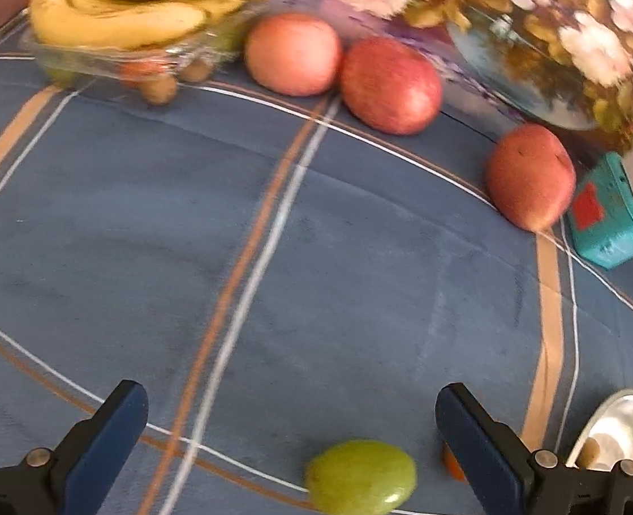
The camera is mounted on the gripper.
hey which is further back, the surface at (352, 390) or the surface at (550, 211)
the surface at (550, 211)
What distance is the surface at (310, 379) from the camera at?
approx. 0.163m
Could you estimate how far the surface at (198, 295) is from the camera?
approx. 0.168m
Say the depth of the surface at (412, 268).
approx. 0.199m
